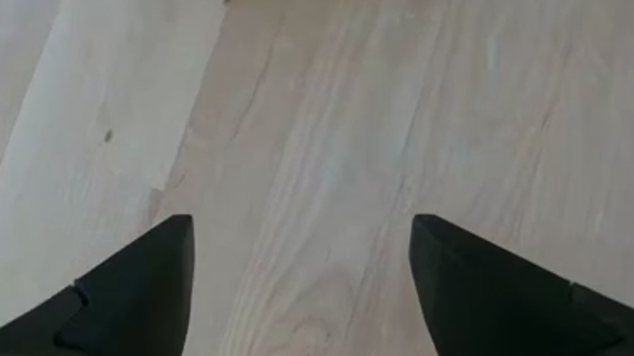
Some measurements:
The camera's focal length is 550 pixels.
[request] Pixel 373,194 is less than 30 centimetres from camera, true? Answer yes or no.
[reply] Yes.
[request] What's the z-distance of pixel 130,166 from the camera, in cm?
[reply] About 24.1 centimetres.
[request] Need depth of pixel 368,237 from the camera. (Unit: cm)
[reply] About 21.5 centimetres.
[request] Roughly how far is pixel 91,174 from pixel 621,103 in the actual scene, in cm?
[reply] About 21.7 centimetres.
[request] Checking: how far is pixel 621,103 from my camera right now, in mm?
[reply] About 203 millimetres.
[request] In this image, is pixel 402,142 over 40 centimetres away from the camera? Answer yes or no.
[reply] No.
